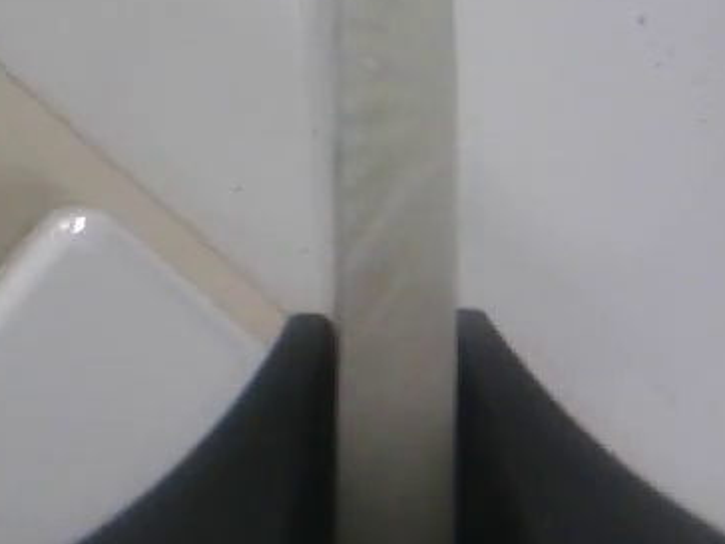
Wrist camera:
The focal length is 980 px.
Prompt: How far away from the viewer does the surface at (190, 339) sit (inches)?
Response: Around 21.5 inches

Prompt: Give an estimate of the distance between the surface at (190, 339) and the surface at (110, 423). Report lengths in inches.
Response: Around 2.9 inches

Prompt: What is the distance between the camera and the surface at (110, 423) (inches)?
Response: Around 19.2 inches

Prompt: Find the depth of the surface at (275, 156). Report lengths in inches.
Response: Around 20.2 inches

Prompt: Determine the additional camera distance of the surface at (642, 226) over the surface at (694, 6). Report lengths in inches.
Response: Around 3.3 inches

